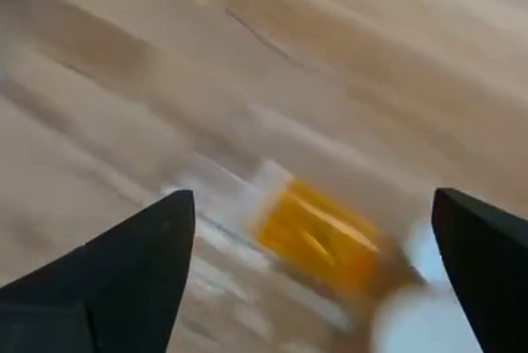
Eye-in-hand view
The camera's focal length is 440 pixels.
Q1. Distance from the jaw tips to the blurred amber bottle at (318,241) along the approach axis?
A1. About 12.0 centimetres.

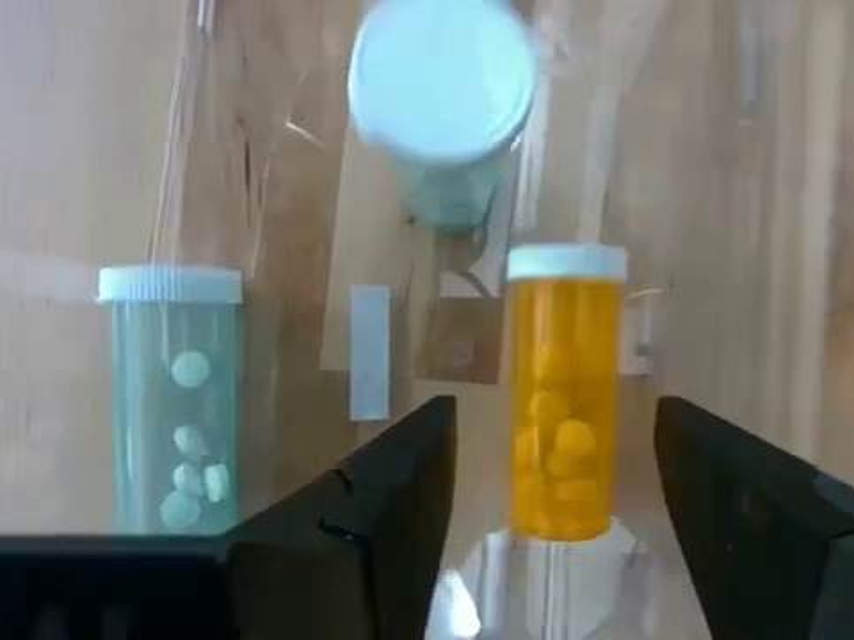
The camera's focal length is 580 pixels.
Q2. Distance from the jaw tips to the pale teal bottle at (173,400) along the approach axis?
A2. About 2.1 centimetres.

